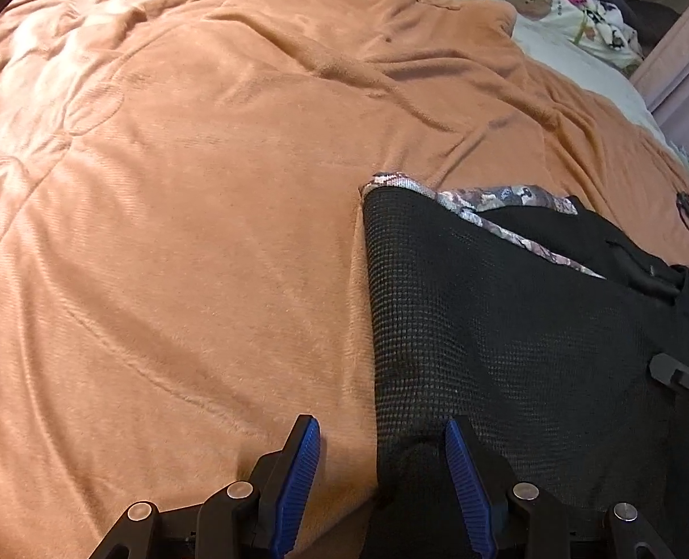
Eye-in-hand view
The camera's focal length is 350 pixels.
I need to know which of the surface at (x=454, y=237) and the surface at (x=537, y=436) is farther from the camera.
surface at (x=454, y=237)
Estimate how far the surface at (x=398, y=546) lies from the surface at (x=537, y=436) in the physical scene. Answer in inches. Number only.
3.3
Let me know the depth of the surface at (x=504, y=380). Answer in inches. Number only.
5.5
Please report the distance between the lens and the surface at (x=583, y=396). Answer in inches. Number only.
5.9
nearer the camera? the surface at (x=348, y=356) or the surface at (x=356, y=550)
surface at (x=356, y=550)
From where this photo was taken, how far away is the surface at (x=398, y=546) (inches)? Number only.
3.9
